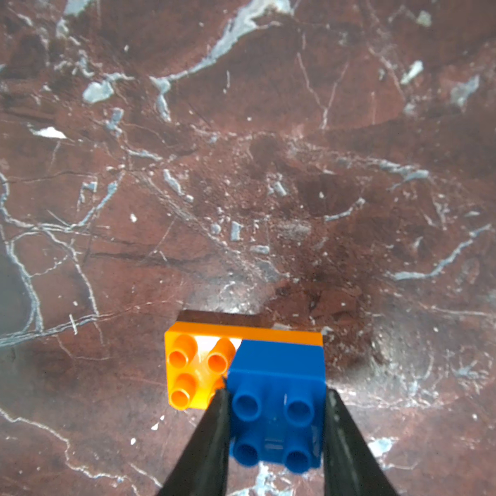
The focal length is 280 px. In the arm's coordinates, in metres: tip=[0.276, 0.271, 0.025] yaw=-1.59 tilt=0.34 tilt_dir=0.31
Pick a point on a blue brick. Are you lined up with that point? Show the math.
Blue brick: at (277, 364)
Spot straight below the gripper: (276, 402)
Gap right in the image ~ 0.000 m
Gap up in the image ~ 0.012 m
Image right, in the arm's axes = (cos(yaw), sin(yaw)) = (cos(-1.59), sin(-1.59)) = (-0.019, -1.000)
Image up, in the arm's axes = (-sin(yaw), cos(yaw)) = (1.000, -0.019)
Move = gap right * image right + gap up * image up = 0.000 * (-0.019, -1.000) + 0.012 * (1.000, -0.019) = (0.012, 0.000) m
Goal = tip + move = (0.276, 0.271) + (0.012, 0.000) = (0.288, 0.271) m
Length of the move = sqrt(0.012**2 + 0.000**2) = 0.012 m
Lined up (within 0.02 m)? 0.012 < 0.02, so yes
